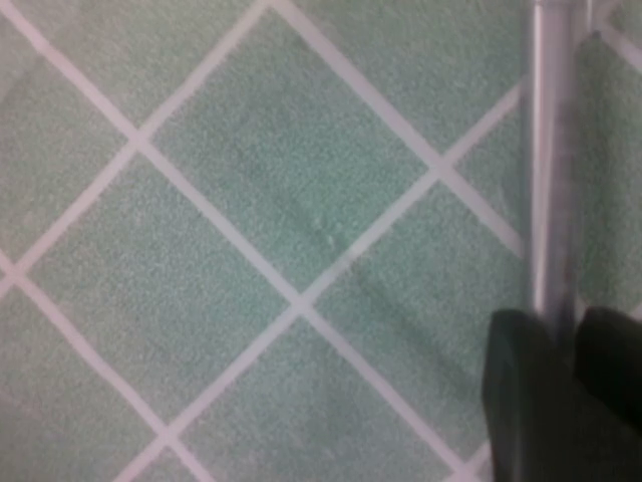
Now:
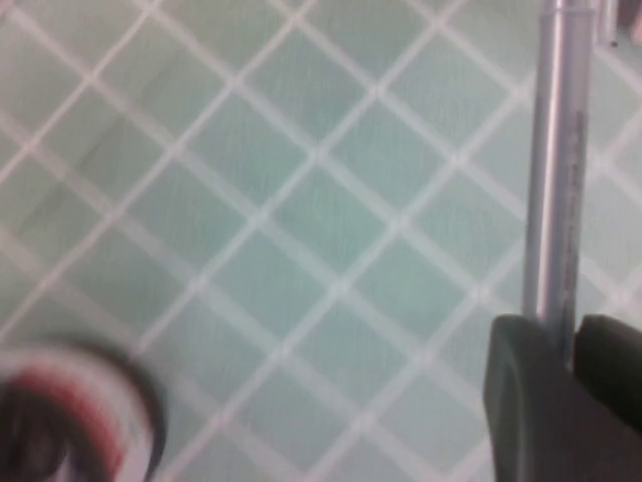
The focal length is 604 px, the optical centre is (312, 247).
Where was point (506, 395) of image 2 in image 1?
on the gripper
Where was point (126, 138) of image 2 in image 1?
[46, 99]
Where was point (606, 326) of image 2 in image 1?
on the gripper
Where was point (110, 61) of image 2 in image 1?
out of view
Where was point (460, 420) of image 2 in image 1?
out of view
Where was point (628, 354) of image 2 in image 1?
on the gripper
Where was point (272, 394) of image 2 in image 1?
out of view
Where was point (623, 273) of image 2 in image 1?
out of view
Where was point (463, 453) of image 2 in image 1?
out of view
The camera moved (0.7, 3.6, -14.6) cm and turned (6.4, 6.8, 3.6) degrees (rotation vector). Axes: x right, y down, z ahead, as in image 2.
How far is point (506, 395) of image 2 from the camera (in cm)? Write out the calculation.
Match in image 1: it moves with the camera, so can't triangulate
Depth ≈ 10.0 cm
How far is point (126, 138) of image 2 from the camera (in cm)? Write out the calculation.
Match in image 1: (46, 99)
Lens distortion: small
Without the rotation = (46, 99) rotated by (-6.4, -6.8, -3.6) degrees = (-46, 182)
Disparity in x = -46 − 126 = -172 px
Pixels from centre = -46 − 312 = -358 px
Depth = (focal length × move right − pixels from centre × move ahead) ÷ disparity = (604 × 0.7 − (-358) × (-14.6)) ÷ (-172) = (422.8 − 5226.8) ÷ (-172) = -4804 ÷ (-172) = 27.9 cm
